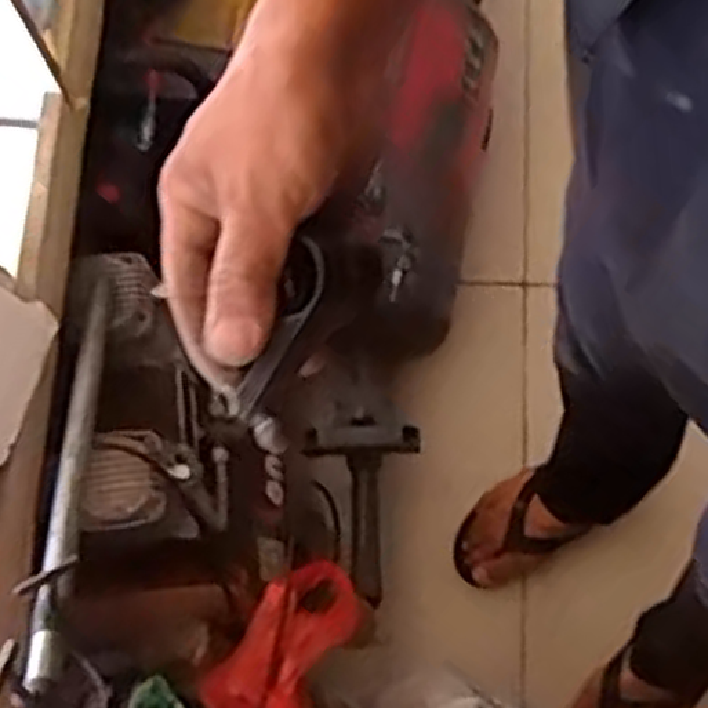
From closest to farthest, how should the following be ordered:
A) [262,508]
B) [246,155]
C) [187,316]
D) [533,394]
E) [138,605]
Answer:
[246,155]
[187,316]
[138,605]
[262,508]
[533,394]

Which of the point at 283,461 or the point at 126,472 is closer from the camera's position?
the point at 126,472

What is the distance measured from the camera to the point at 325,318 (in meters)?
0.454

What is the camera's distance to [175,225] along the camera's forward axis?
1.542ft

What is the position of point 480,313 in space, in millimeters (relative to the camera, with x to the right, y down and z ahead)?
(170, -53, 1432)

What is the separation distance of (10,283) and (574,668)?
2.698ft

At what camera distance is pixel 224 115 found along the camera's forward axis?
442 millimetres

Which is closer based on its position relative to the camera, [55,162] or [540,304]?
[55,162]

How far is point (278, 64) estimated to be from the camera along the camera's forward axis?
17.06 inches

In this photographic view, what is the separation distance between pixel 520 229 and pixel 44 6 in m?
0.704

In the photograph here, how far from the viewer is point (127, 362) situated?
0.995 metres

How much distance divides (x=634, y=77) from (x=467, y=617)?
3.581 feet

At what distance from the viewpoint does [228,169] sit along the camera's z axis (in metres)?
0.436

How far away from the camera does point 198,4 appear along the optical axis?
1.242 m

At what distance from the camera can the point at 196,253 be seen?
47.0 centimetres

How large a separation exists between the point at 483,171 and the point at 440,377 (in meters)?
0.279

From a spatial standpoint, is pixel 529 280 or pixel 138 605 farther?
pixel 529 280

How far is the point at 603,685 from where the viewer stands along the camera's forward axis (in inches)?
48.74

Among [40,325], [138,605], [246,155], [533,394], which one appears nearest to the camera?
[246,155]

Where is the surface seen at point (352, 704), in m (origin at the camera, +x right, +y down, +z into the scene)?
(-0.001, 0.407, 1.231)

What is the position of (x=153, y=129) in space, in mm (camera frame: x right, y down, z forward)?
(-212, -238, 1180)

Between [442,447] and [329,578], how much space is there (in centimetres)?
41.1

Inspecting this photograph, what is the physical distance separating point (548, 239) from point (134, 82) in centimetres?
58.9
